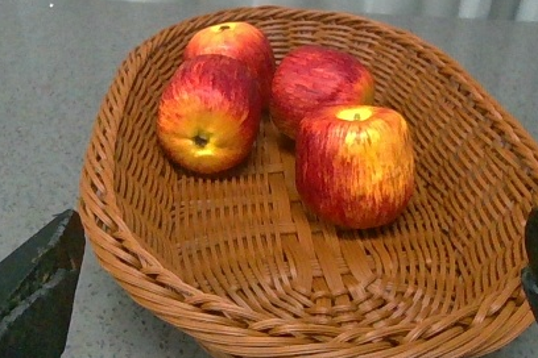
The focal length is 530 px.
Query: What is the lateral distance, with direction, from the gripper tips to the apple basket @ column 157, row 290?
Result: 4.1 centimeters left
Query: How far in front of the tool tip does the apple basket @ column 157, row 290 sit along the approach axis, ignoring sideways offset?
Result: 5.2 centimeters
